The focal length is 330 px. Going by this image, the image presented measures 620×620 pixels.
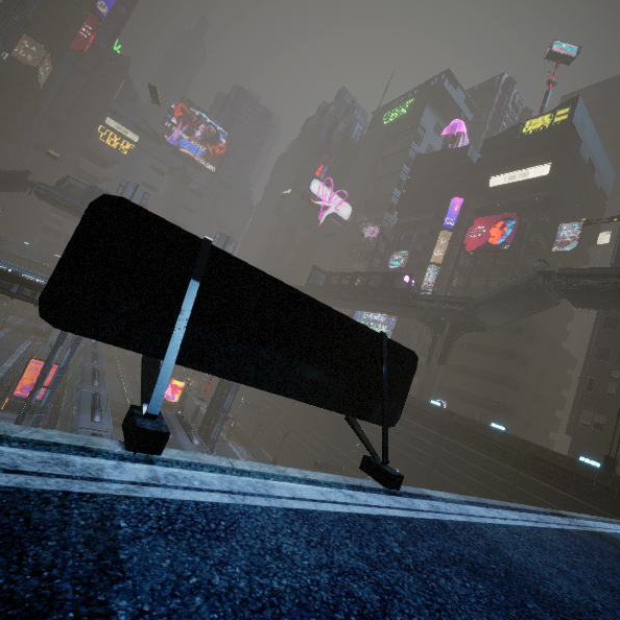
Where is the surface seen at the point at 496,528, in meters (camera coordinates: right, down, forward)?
(3.61, 4.22, 6.42)

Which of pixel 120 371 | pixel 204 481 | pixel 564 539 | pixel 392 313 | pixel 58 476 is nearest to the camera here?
pixel 58 476

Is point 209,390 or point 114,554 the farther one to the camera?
point 209,390

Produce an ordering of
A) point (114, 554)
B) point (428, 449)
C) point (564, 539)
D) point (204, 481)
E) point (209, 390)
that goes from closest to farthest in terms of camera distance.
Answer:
1. point (114, 554)
2. point (204, 481)
3. point (564, 539)
4. point (428, 449)
5. point (209, 390)

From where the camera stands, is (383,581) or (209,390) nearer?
(383,581)

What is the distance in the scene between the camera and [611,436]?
88.3 ft

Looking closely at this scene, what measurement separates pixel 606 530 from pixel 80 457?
16.0 meters

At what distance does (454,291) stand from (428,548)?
141ft

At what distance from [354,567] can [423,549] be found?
151cm

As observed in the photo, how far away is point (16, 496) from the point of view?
2.49 meters

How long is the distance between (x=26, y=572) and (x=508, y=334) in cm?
4263

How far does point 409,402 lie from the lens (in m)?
31.9

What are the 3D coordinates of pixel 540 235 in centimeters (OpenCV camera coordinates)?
(2823, -918, 4033)

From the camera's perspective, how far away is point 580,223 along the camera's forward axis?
45.3 metres

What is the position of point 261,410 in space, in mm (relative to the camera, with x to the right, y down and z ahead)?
(-6995, 14542, 48626)

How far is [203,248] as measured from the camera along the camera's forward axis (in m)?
5.40

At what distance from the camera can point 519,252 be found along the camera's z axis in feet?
126

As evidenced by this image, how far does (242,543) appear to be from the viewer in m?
2.96

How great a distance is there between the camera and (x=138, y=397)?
4953 centimetres

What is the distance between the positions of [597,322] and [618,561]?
98.4 ft

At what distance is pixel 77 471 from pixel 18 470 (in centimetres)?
43

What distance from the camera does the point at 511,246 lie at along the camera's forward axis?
39.0m

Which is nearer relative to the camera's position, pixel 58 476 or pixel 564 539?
pixel 58 476
